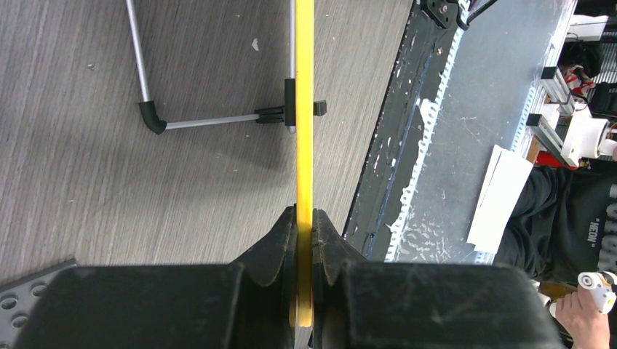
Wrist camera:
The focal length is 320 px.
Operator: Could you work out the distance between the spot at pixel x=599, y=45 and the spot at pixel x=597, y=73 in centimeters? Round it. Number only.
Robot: 25
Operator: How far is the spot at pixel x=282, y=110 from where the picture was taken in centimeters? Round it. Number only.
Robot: 31
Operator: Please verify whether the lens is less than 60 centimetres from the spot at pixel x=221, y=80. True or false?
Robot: true
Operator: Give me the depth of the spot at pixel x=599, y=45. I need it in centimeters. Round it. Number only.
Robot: 279
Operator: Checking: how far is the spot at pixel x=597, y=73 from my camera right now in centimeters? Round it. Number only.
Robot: 278
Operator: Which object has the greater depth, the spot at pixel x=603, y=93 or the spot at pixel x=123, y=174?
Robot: spot at pixel x=603, y=93
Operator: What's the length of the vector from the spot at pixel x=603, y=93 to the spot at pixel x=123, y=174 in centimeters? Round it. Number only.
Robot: 374
